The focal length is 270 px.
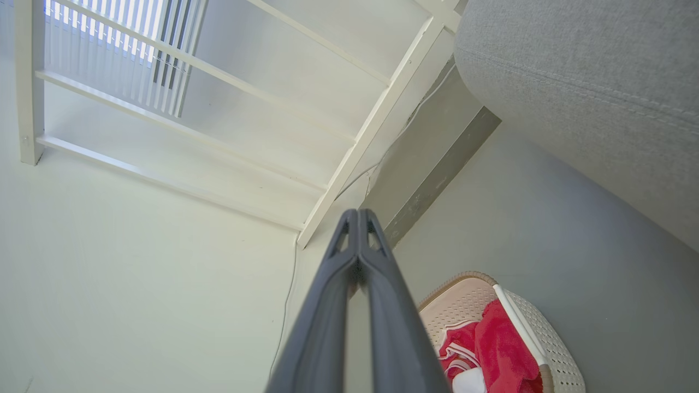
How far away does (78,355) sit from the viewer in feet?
2.251

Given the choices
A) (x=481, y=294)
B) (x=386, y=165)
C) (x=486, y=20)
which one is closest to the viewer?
(x=486, y=20)

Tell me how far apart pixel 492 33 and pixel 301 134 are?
797 millimetres

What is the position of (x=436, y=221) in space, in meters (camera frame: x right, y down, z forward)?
(0.240, 0.070, 0.738)

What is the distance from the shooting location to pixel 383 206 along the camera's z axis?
2.943ft

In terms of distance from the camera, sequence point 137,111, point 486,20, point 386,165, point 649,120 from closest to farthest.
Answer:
point 649,120, point 486,20, point 137,111, point 386,165

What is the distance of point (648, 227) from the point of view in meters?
0.347

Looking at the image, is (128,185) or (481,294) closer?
(481,294)

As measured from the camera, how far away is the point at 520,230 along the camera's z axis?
515 millimetres

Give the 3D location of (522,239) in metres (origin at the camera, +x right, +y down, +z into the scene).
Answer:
(0.330, 0.082, 0.504)

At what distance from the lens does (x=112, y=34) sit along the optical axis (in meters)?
0.712

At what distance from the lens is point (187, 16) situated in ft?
2.107

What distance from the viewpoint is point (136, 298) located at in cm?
78.4

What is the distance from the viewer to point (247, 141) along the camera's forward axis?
966 mm

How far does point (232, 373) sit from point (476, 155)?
1.015 meters

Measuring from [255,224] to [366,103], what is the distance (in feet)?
1.953

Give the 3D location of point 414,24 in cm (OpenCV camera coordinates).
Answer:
(20.7, -54.9, 84.1)

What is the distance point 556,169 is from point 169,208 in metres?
1.044

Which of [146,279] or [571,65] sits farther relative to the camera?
[146,279]

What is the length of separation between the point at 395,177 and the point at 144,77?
85.0 centimetres

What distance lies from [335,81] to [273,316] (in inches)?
33.82

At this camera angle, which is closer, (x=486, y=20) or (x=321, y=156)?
(x=486, y=20)

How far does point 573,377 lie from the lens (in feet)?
1.051
